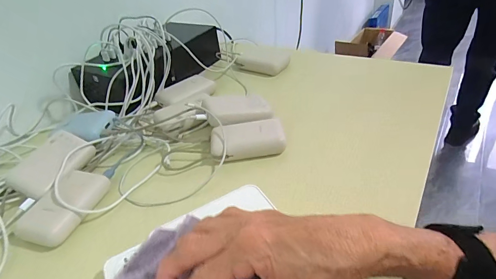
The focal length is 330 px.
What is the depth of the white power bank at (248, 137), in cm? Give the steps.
Edges: (210, 146), (285, 134)
Actual size ≈ 10.7 cm
Apparent size = √((285 − 210)² + (146 − 134)²) = 76 px
Depth = focal length × actual size ÷ apparent size = 330 × 10.7 ÷ 76 = 46.5 cm
